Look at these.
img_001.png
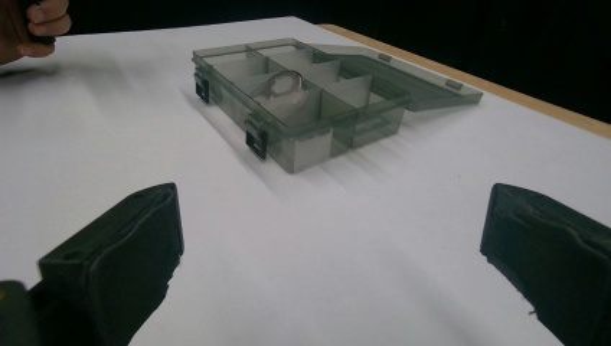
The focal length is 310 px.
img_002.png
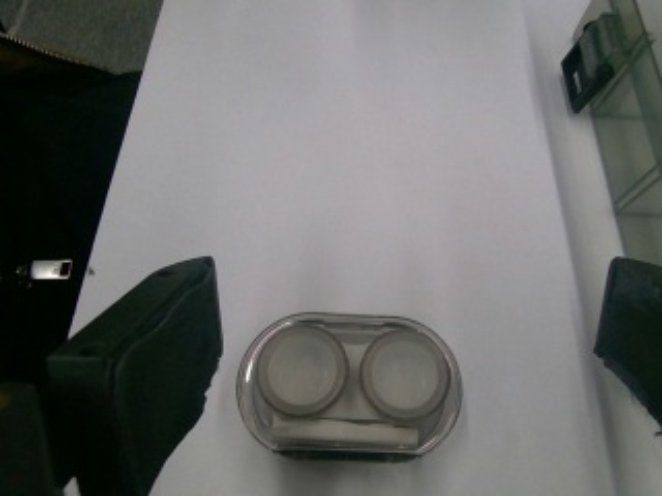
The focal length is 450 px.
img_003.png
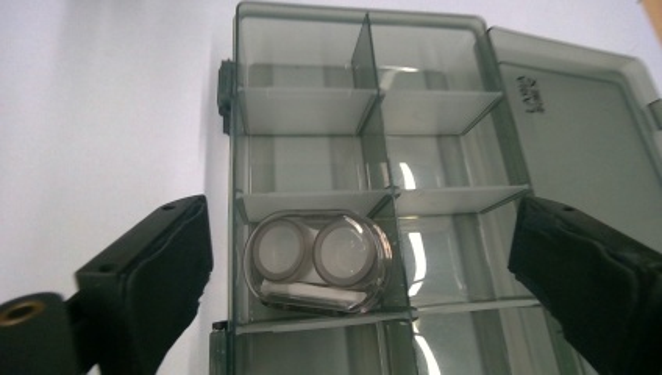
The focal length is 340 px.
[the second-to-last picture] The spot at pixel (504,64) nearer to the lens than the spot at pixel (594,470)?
no
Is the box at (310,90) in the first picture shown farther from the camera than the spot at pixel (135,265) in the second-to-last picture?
yes
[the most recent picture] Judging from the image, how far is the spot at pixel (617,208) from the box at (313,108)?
approximately 0.188 m
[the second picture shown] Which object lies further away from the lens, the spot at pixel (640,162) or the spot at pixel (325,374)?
the spot at pixel (640,162)
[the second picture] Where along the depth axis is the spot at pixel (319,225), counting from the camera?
approximately 0.169 m
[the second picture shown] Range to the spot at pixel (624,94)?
approximately 0.159 m
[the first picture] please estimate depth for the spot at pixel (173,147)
approximately 0.266 m
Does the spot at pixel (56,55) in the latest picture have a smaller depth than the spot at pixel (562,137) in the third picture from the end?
yes
